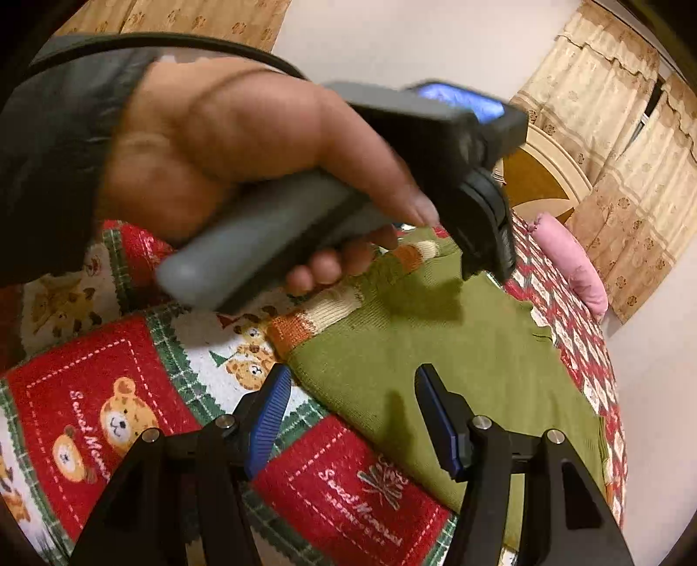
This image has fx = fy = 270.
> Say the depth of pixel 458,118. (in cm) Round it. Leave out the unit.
6
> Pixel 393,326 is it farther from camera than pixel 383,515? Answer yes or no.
yes
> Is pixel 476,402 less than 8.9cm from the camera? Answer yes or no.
no
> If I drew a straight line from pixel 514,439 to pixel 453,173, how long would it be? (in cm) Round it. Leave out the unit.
9
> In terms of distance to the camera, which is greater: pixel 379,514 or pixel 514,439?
pixel 379,514
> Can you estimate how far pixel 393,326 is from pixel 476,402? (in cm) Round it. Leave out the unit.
7
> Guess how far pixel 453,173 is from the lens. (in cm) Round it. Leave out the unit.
8
